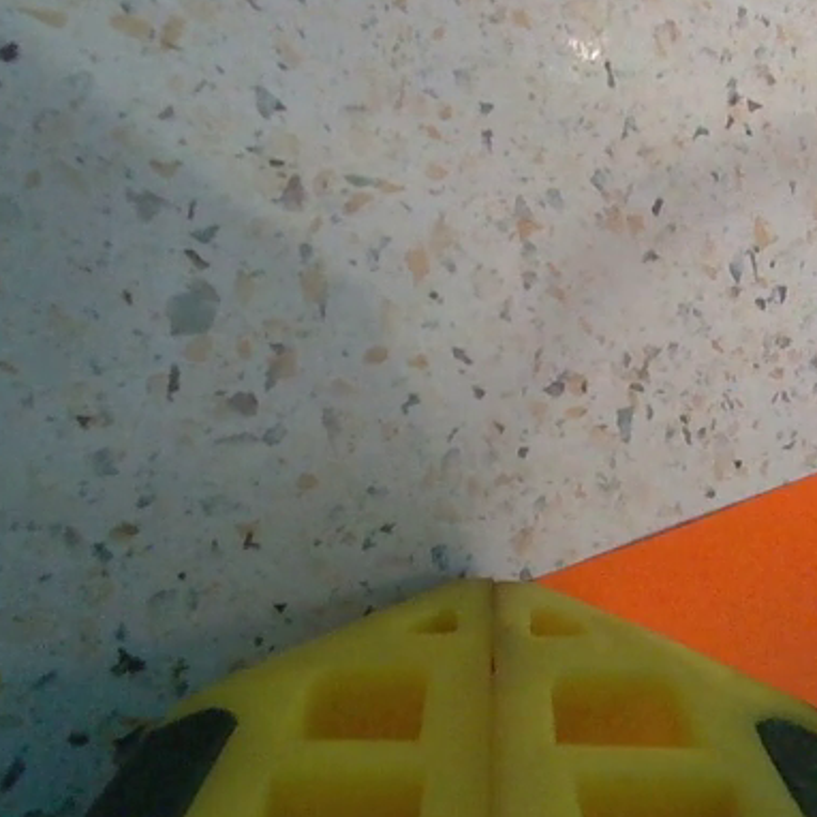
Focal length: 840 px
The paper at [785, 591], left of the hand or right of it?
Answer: For the paper at [785, 591], it's right.
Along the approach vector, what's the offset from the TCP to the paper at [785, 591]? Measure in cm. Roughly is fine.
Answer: 3 centimetres forward.
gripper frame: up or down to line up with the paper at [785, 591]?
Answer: Go down.
